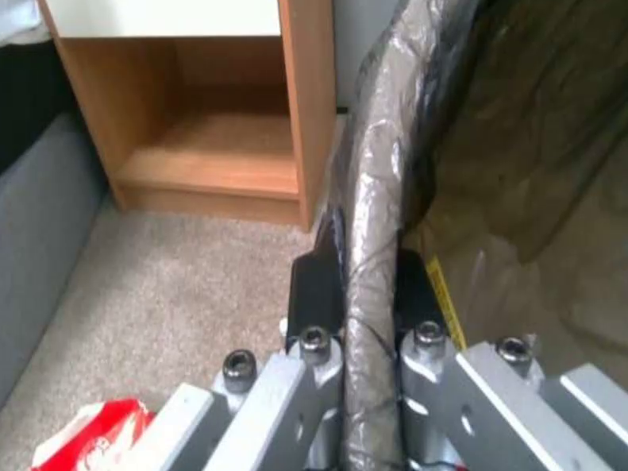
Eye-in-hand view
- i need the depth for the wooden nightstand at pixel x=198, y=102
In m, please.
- 0.881 m
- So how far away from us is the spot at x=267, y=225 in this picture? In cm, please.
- 72.6 cm
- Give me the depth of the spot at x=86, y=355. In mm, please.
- 588 mm
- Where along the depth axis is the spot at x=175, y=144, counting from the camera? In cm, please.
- 78.8 cm
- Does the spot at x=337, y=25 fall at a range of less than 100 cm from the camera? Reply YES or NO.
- YES
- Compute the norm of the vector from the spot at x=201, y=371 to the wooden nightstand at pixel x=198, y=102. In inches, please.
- 19.8 in
